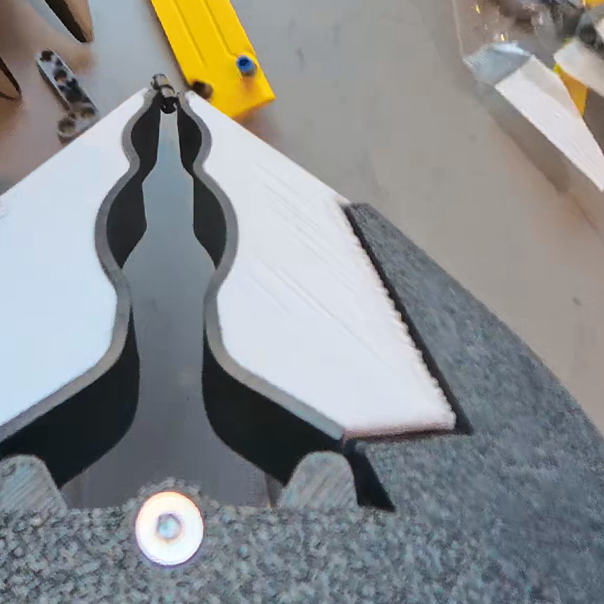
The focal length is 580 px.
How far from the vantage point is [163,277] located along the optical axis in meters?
0.181

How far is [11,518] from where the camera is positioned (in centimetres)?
5.4

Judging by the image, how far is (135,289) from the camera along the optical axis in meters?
0.179

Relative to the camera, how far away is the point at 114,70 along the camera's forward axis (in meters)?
0.179

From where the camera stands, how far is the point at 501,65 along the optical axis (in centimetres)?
21.3

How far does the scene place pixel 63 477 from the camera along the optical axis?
0.249 feet

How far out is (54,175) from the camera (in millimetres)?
95
